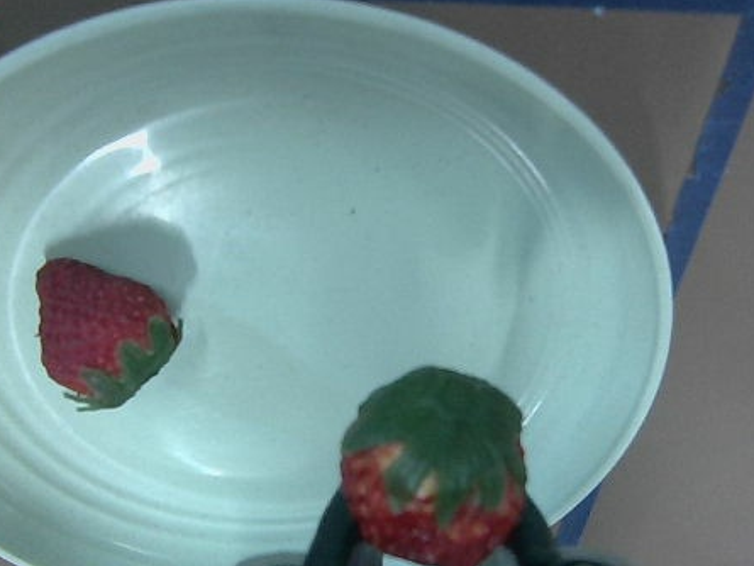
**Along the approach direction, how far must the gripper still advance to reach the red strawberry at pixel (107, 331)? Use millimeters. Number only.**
21

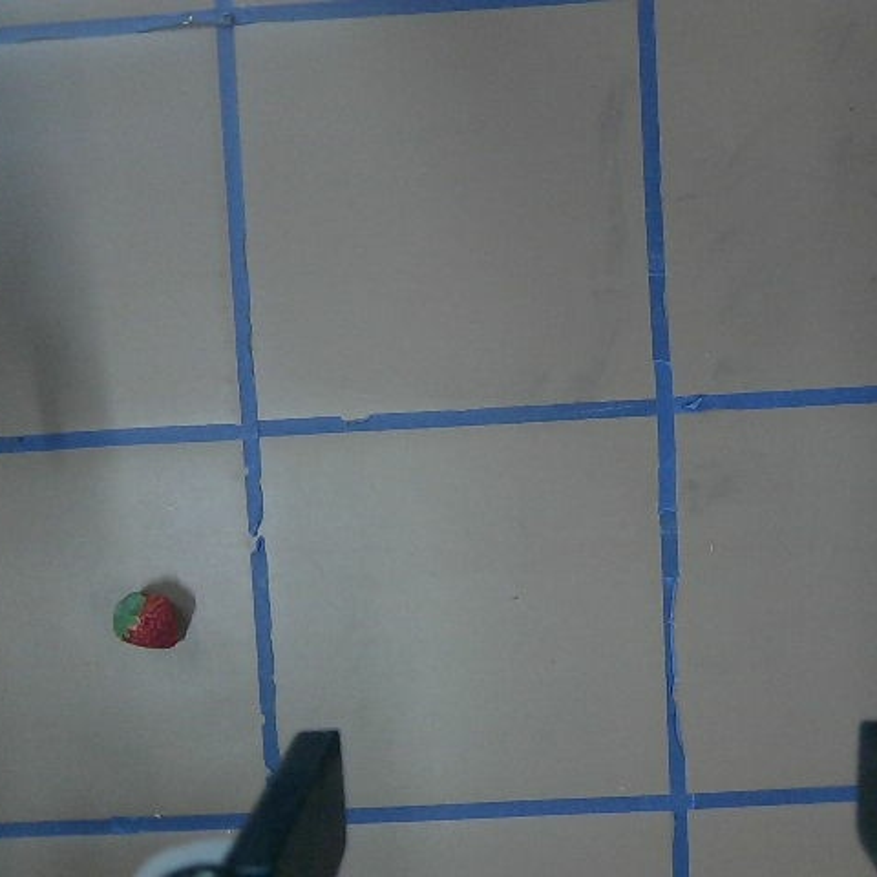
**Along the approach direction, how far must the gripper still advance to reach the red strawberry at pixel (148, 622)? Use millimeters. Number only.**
306

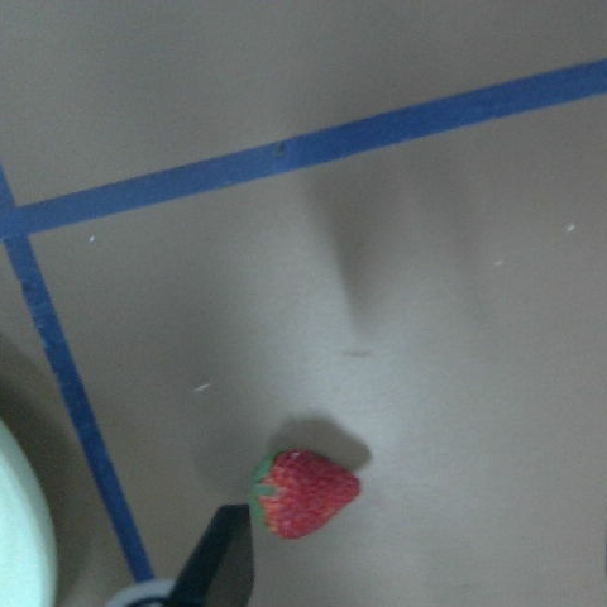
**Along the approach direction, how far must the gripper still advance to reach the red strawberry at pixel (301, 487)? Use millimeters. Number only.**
37

